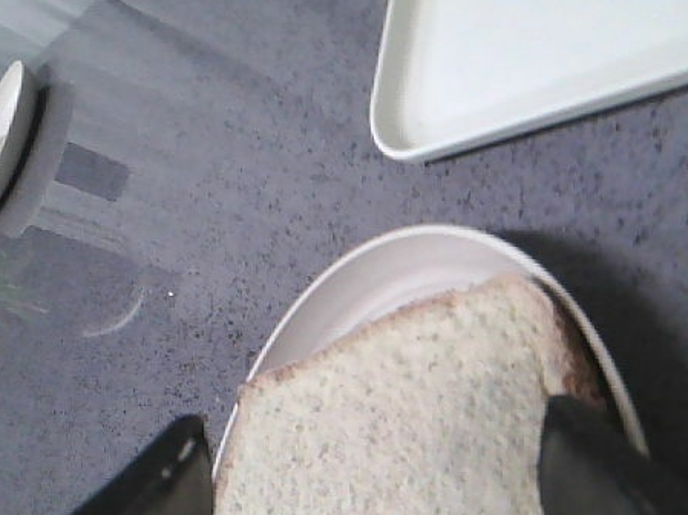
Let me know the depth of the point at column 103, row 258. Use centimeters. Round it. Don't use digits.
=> fifty-six centimetres
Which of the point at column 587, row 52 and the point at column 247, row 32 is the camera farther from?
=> the point at column 247, row 32
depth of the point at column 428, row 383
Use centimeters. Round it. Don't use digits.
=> nineteen centimetres
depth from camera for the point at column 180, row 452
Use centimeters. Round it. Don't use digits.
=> ten centimetres
